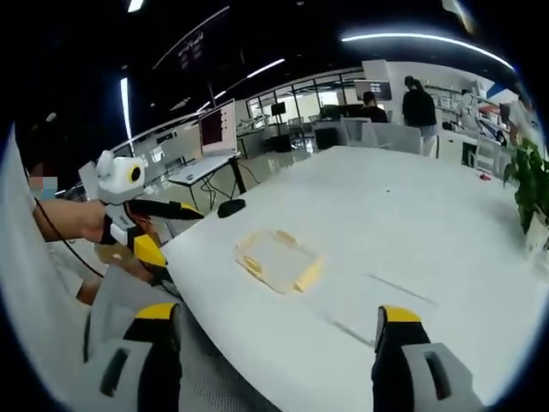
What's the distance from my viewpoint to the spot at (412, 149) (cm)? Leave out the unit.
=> 85
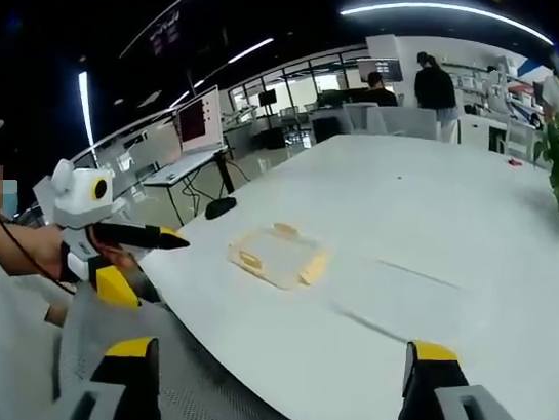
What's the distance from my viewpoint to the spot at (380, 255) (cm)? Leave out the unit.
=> 31
